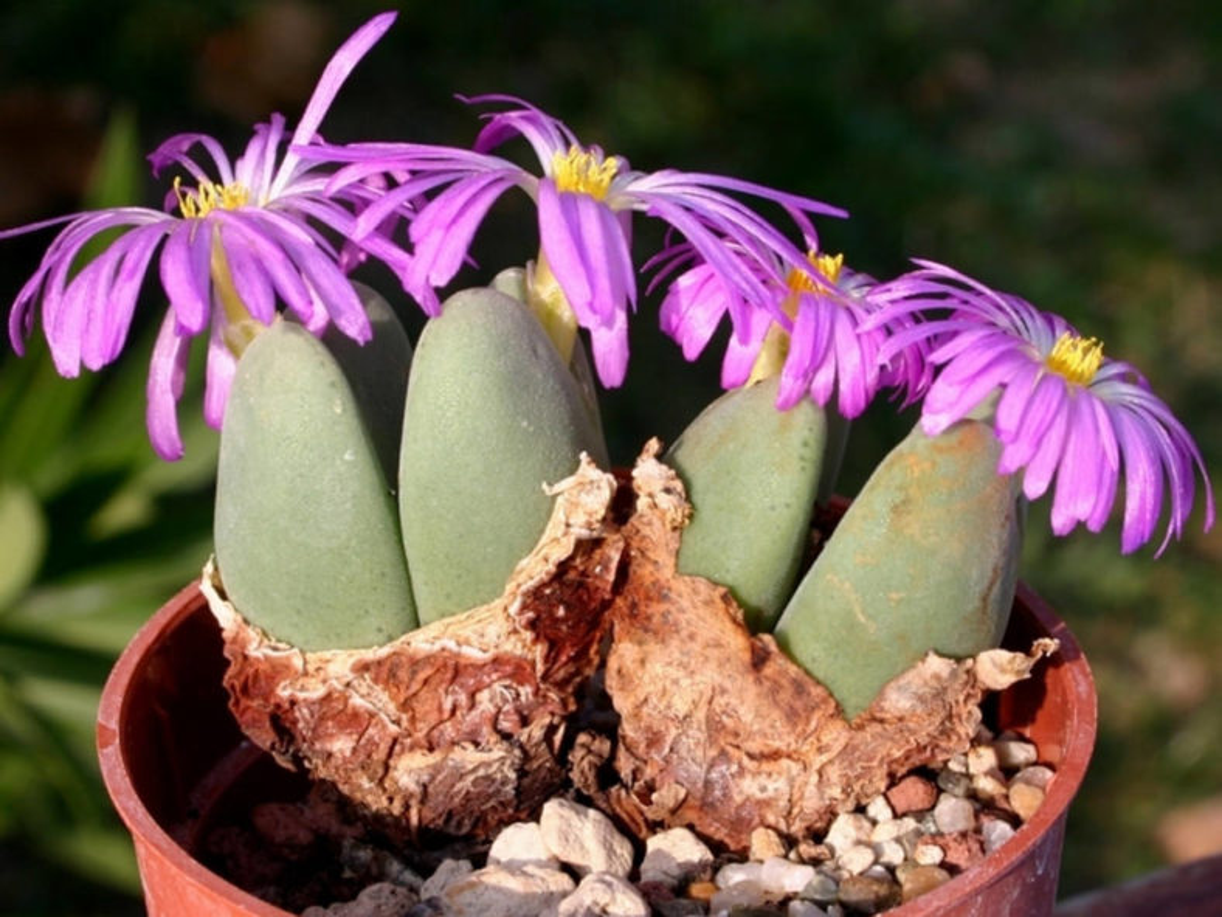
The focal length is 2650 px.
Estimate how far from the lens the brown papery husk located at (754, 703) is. ~18.4 cm
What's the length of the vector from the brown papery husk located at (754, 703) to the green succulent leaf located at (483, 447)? ~2.7 cm
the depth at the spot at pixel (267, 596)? ~18.4 cm
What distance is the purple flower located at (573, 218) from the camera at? ~17.4 cm
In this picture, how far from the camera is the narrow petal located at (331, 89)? ~18.4 cm
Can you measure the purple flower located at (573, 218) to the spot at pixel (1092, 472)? ~3.8 cm
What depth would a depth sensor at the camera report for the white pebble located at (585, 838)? ~18.7 cm
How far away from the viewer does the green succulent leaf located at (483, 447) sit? ~17.6 cm
